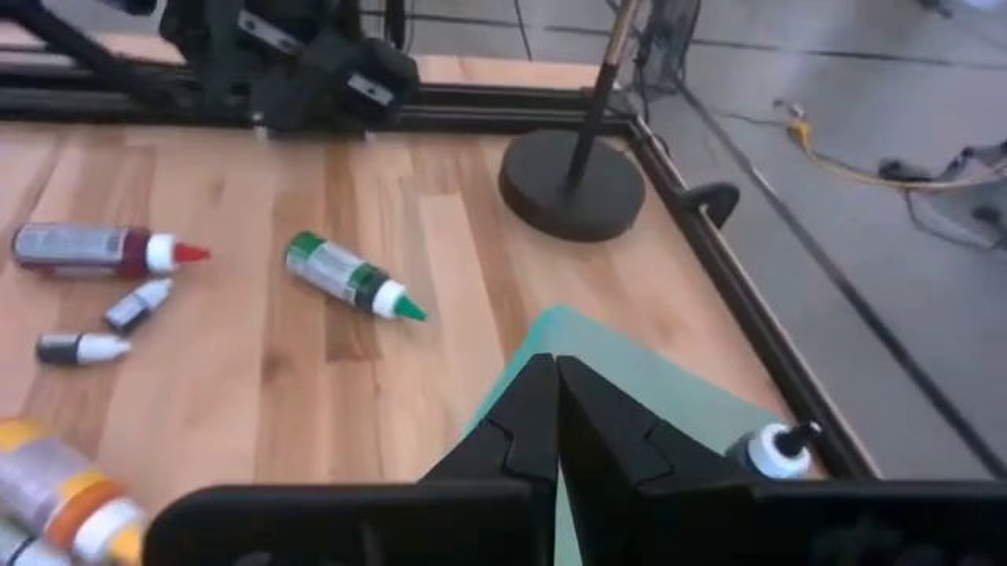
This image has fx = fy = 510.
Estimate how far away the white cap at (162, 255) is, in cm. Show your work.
Real size ≈ 2.9 cm
Edges: (162, 233), (162, 272)
Size in pixels = 272 - 233 = 39 px
Depth = focal length * real size / size in pixels = 510 * 2.9 / 39 = 37.9 cm
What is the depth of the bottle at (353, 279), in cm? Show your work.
Real size ≈ 11.7 cm
Edges: (289, 247), (426, 315)
Size in pixels = sqrt((426 - 289)^2 + (315 - 247)^2) = 153 px
Depth = focal length * real size / size in pixels = 510 * 11.7 / 153 = 39.0 cm
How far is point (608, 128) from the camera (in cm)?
62.1
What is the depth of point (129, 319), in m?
0.347
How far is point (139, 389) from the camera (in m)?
0.331
